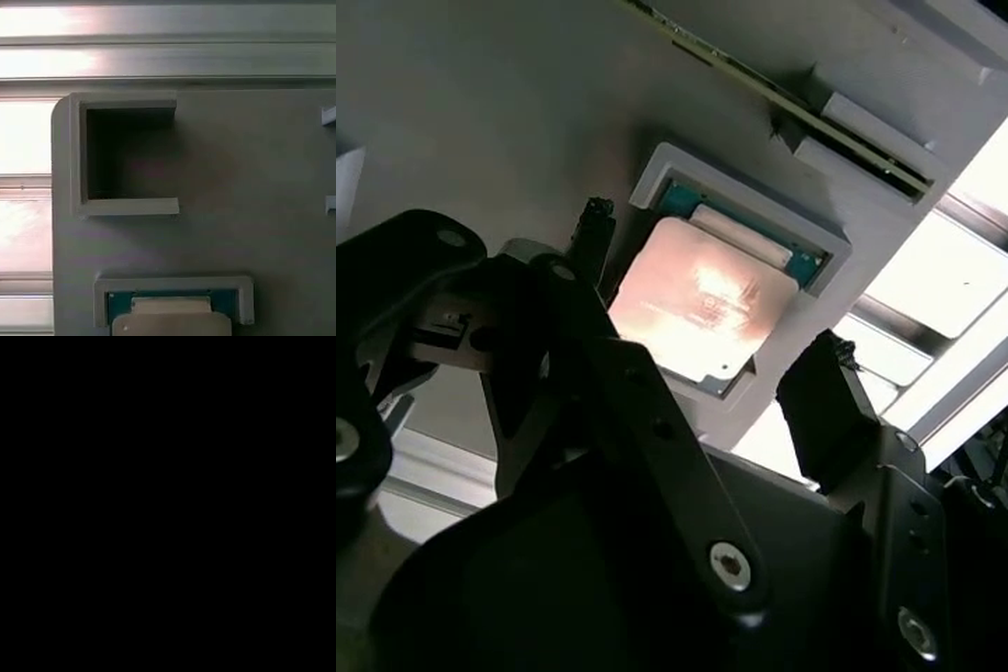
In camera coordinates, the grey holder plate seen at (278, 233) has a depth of 17.3 centimetres.
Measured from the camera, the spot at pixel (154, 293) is 15.7 centimetres away.
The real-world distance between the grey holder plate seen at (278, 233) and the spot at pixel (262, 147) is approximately 3.4 centimetres.
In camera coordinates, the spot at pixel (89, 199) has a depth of 13.4 centimetres.
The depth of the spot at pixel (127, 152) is 17.3 centimetres.
